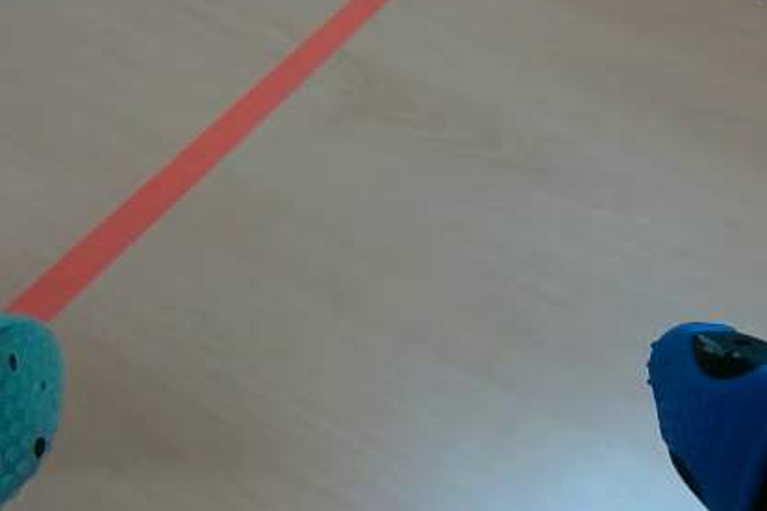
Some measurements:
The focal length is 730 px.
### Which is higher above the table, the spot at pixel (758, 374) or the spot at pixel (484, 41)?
the spot at pixel (758, 374)

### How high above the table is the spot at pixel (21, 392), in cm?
18.1 centimeters

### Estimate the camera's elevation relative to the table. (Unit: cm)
27.7 centimeters

